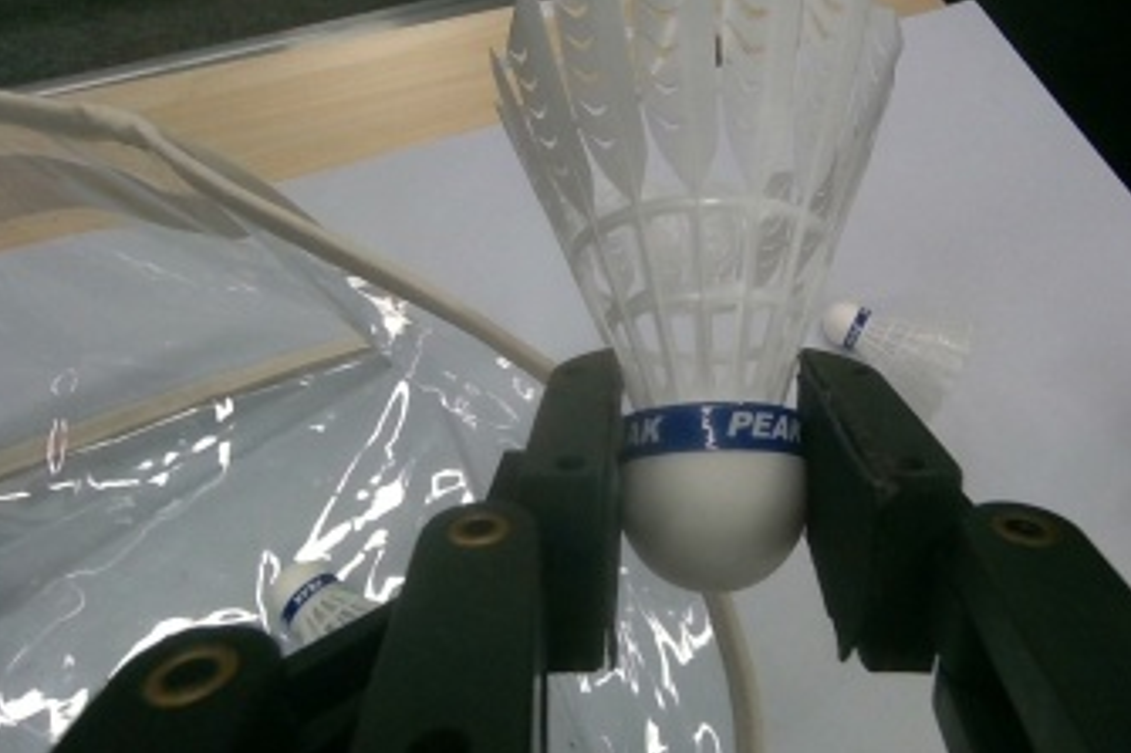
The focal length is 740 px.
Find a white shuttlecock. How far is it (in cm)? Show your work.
Pixel: (913, 342)
Opposite edges: (863, 304), (954, 380)
Size in the image = √((954 - 863)² + (380 - 304)²) = 119 px
Actual size ≈ 6.5 cm
Depth = focal length · actual size / size in the image = 740 · 6.5 / 119 = 40.4 cm
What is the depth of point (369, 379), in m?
0.353
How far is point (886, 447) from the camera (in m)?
0.080
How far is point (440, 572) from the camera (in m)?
0.064
